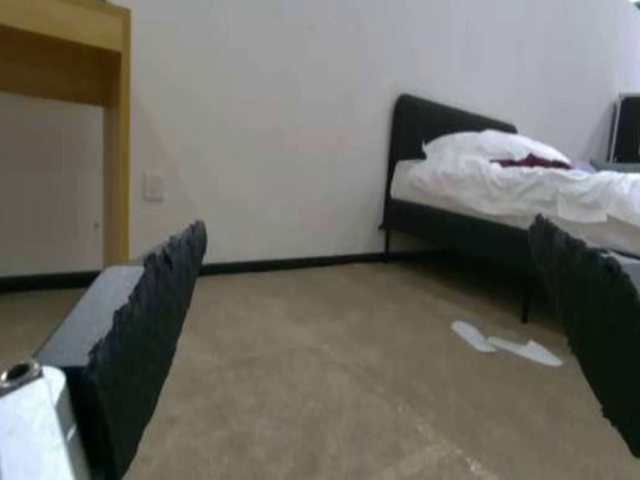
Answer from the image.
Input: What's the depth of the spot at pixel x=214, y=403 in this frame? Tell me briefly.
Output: About 1.05 m from the camera.
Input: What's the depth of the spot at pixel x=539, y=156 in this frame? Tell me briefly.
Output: About 2.28 m from the camera.
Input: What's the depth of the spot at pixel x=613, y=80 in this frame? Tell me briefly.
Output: About 4.10 m from the camera.
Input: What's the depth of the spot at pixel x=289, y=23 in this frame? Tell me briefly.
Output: About 2.07 m from the camera.
